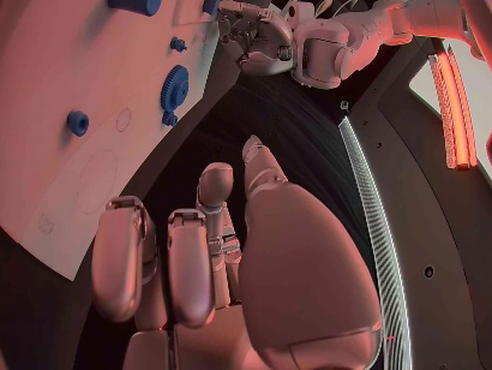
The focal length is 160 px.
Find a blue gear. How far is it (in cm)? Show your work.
Position in the image: (175, 89)
Edge pixels: (163, 122), (183, 68)
Span in the image = sqrt((183 - 163)^2 + (122 - 68)^2) = 58 px
Physical span: about 7.5 cm
Depth = focal length * physical span / span in the image = 160 * 7.5 / 58 = 20.7 cm
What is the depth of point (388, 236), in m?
1.249
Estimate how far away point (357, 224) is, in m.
1.356
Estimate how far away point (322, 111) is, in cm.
243.2
